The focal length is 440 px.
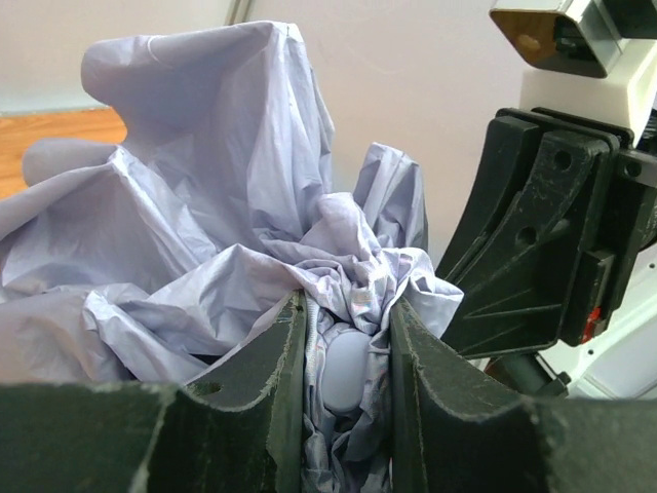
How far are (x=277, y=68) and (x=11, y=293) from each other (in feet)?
0.49

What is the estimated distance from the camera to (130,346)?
16.4 cm

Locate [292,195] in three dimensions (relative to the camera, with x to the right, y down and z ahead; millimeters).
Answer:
(-14, -20, 173)

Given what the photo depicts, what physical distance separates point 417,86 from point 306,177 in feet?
2.13

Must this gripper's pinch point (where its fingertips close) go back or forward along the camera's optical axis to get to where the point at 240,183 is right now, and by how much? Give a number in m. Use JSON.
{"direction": "forward", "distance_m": 0.039}

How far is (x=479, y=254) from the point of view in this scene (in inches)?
7.41

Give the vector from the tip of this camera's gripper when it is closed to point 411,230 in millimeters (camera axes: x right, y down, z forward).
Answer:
(22, -25, 12)

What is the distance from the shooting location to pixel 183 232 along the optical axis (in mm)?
192

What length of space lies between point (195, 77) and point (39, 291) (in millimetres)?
112

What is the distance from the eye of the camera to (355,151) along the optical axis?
2.828 feet

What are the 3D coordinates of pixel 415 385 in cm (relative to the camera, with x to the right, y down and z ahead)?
(1.6, 2.6, 8.0)

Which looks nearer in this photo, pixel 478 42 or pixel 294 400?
pixel 294 400

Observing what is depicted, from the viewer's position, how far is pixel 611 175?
0.552 ft

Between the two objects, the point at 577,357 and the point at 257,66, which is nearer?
the point at 257,66

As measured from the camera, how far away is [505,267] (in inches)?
7.11

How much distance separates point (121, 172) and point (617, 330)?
1.557ft

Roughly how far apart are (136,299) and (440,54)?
68.9 cm

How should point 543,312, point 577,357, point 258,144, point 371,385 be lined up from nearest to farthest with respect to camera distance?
point 371,385 < point 258,144 < point 543,312 < point 577,357

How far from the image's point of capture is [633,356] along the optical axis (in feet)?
2.36

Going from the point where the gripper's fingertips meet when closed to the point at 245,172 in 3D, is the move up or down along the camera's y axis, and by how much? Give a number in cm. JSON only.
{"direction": "up", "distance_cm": 5.0}

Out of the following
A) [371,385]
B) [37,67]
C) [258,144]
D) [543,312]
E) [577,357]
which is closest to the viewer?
[371,385]

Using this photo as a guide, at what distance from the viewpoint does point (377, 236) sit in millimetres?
157

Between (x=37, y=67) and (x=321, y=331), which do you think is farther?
(x=37, y=67)

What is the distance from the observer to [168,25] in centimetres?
78.4

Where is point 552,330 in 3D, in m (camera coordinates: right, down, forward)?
(0.105, 0.039, 0.200)

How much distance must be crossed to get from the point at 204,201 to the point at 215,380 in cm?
13.2

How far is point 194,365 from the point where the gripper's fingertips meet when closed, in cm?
6.1
